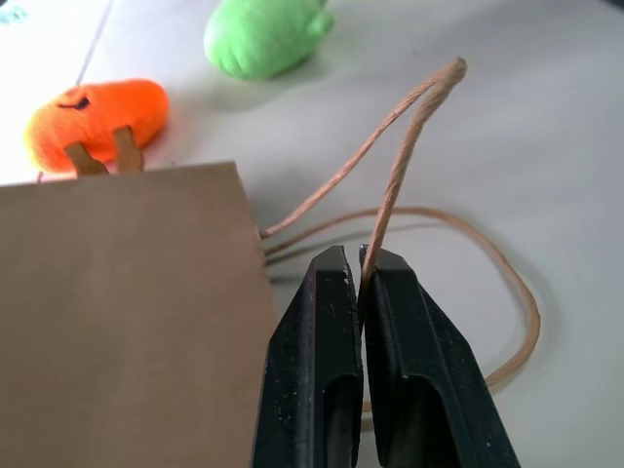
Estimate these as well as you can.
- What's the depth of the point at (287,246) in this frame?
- roughly 7 inches
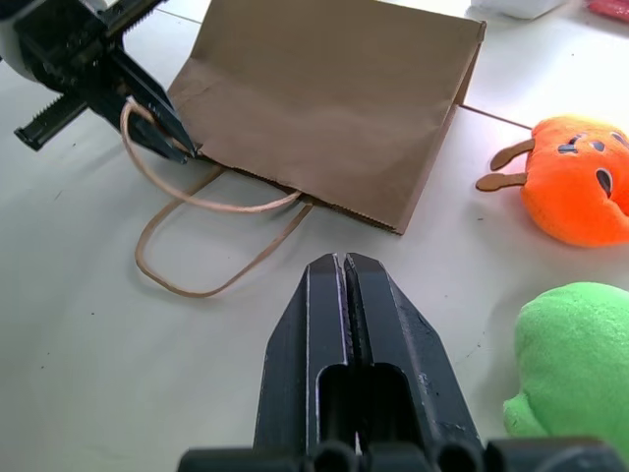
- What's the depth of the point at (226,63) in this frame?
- roughly 12 inches
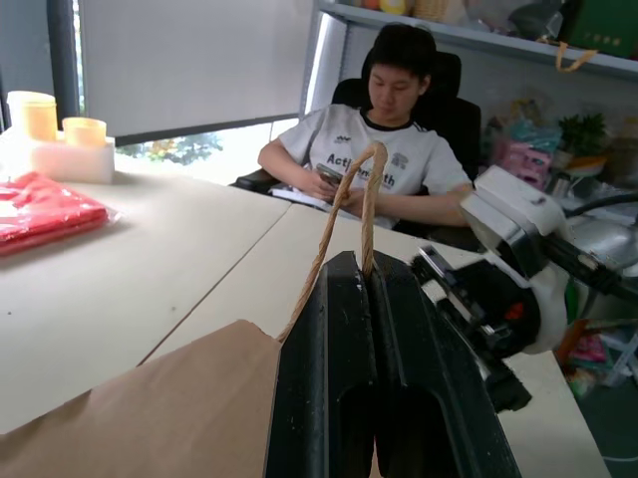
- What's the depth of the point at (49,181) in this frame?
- roughly 22 inches
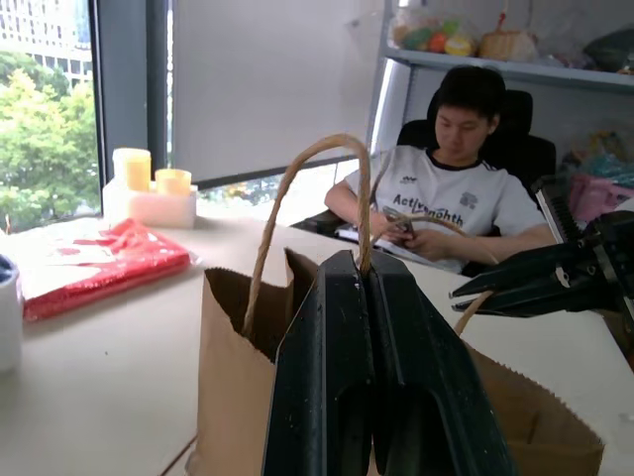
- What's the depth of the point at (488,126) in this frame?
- roughly 41 inches
